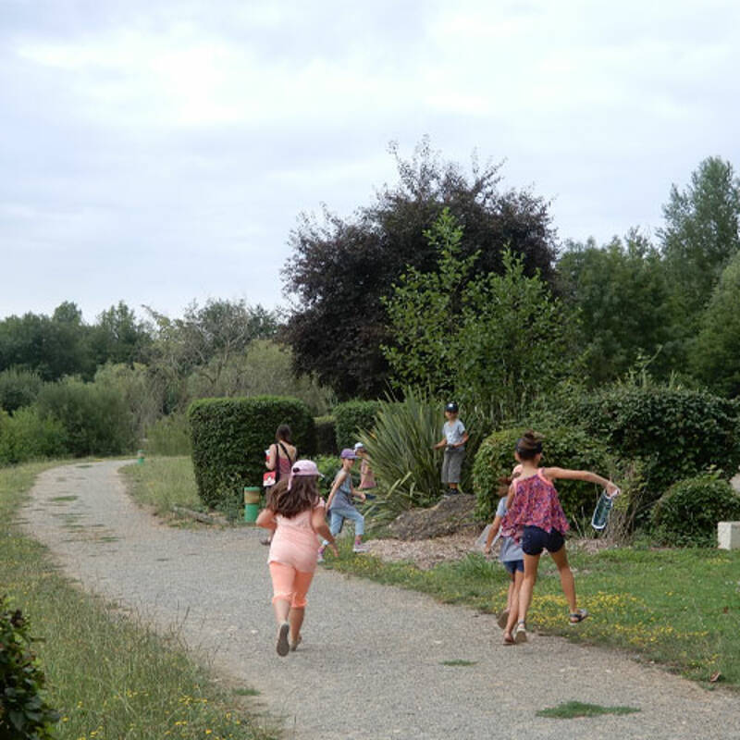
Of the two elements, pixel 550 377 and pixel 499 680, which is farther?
pixel 550 377

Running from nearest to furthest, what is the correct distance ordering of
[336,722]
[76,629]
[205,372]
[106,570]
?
[336,722]
[76,629]
[106,570]
[205,372]

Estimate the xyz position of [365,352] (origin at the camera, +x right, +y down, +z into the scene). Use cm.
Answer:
(-11, -45, 2914)

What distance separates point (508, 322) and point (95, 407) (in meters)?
36.7

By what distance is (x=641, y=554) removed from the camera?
12.5 metres

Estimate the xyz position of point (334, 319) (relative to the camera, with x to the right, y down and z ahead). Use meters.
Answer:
(-1.00, -1.41, 30.80)

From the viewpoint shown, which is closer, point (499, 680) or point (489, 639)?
point (499, 680)

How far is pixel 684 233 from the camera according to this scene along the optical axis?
67625 mm

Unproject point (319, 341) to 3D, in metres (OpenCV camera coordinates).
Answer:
(-1.43, -0.80, 31.14)

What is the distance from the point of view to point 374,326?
2933 centimetres

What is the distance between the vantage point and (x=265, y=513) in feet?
27.8

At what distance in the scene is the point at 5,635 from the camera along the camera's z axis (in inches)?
141

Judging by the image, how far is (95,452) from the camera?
5094cm

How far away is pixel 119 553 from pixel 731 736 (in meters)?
10.8

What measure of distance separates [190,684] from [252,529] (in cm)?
1116

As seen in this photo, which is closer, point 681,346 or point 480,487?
point 480,487

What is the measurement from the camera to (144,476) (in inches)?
1204

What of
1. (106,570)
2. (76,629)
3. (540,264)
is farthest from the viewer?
(540,264)

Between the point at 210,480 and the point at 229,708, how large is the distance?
1417 cm

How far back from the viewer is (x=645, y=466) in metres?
14.7

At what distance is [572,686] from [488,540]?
242 centimetres

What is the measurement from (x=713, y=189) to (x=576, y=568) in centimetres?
6064

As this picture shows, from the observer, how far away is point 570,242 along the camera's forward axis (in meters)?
62.0
